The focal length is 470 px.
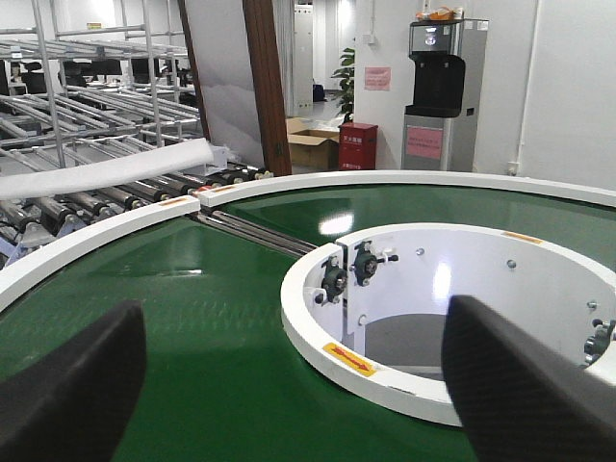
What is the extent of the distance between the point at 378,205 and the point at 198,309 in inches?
28.28

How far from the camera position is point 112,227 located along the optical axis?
1137 mm

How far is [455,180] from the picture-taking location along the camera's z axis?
1568 mm

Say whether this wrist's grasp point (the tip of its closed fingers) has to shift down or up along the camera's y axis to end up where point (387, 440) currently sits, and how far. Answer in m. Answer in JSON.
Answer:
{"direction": "down", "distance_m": 0.238}

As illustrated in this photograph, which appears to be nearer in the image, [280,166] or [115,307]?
[115,307]

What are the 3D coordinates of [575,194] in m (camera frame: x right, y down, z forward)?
(0.825, -0.051, 1.403)

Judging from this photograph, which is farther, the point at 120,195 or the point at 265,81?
the point at 265,81

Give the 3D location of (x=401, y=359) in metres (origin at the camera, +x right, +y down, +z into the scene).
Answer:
(0.230, 0.319, 1.027)

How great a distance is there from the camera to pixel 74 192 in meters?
1.646

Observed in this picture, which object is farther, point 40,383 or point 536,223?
point 536,223

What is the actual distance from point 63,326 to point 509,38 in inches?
135.46

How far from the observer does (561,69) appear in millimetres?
3143

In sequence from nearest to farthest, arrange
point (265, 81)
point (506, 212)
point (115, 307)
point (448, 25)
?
point (115, 307)
point (506, 212)
point (265, 81)
point (448, 25)

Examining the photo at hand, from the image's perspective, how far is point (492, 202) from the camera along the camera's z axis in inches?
55.24

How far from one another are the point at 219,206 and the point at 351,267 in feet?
1.663

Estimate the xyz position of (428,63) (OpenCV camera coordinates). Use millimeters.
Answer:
(951, -1061, 3380)

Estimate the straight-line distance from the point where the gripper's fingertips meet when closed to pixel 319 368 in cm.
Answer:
57.9

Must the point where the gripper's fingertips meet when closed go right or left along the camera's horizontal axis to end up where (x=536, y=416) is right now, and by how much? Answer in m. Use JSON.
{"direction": "right", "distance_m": 0.041}

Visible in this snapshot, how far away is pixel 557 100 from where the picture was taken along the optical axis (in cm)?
320.2

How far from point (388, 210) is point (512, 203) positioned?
37.0cm

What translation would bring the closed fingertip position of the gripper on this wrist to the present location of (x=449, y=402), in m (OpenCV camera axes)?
(0.182, 0.196, 0.445)

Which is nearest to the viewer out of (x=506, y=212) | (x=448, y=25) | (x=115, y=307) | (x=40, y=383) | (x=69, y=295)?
(x=40, y=383)

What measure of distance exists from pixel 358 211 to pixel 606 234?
2.007 ft

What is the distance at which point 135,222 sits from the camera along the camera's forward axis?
119.4 cm

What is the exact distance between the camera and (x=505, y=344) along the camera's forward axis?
93mm

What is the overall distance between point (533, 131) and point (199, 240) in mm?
2991

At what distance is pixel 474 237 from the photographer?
107.7 centimetres
